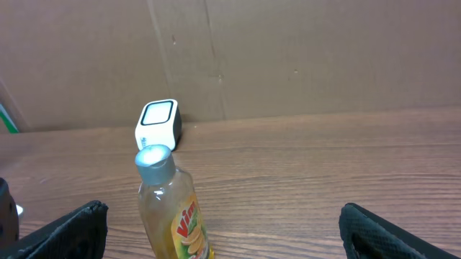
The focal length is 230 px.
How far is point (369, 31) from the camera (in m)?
0.497
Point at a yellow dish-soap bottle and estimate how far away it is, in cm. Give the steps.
Pixel: (170, 213)
Endpoints: (140, 214), (196, 197)
Size in the image = √((196 − 140)² + (214 − 197)²) = 59 px
Real size ≈ 5.3 cm
Depth = focal length × real size ÷ size in the image = 230 × 5.3 ÷ 59 = 20.7 cm
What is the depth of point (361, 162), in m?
0.399
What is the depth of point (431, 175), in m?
0.347
